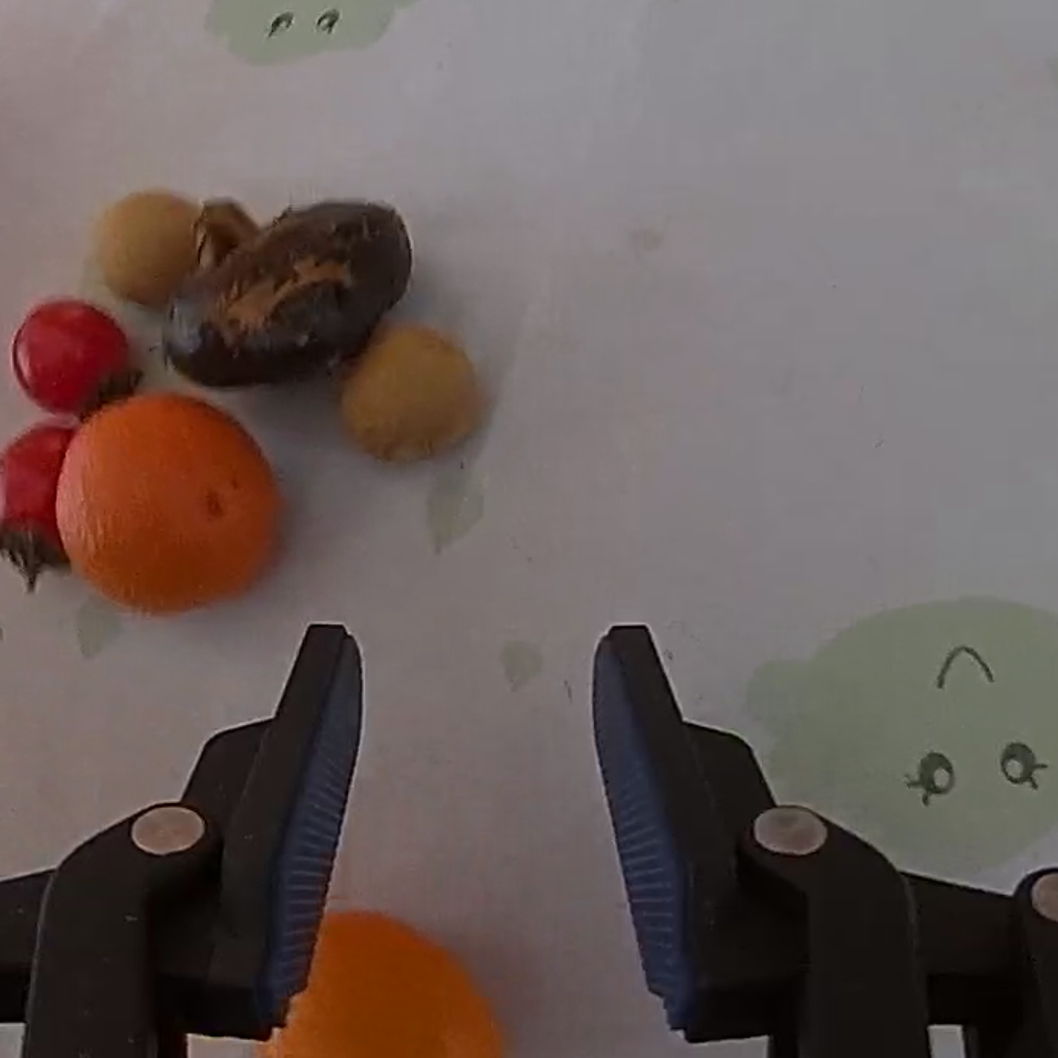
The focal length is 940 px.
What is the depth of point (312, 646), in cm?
11.0
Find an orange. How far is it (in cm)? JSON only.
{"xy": [388, 1048], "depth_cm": 10.5}
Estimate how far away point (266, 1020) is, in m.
0.063
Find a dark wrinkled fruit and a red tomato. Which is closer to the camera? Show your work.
Dark wrinkled fruit: at (295, 304), depth ≈ 15.3 cm
Red tomato: at (66, 351), depth ≈ 18.4 cm
Comparison: 15.3 < 18.4
Answer: dark wrinkled fruit
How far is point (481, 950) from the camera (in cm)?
13.3
